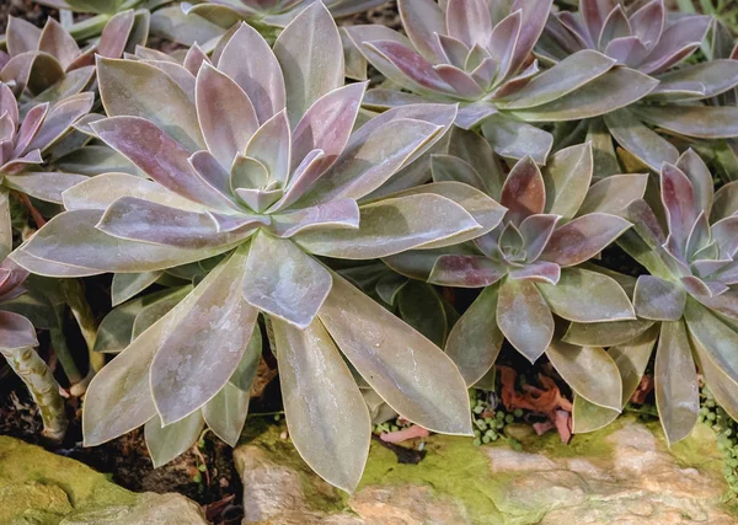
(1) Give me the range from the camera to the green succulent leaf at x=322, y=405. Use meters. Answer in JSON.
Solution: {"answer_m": 0.460}
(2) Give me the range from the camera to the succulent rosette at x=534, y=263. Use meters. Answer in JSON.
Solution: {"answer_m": 0.508}
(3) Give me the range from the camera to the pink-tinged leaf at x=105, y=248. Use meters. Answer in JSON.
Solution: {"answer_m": 0.451}
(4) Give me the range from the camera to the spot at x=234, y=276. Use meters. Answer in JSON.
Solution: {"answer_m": 0.463}
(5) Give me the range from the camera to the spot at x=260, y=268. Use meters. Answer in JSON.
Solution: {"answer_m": 0.446}
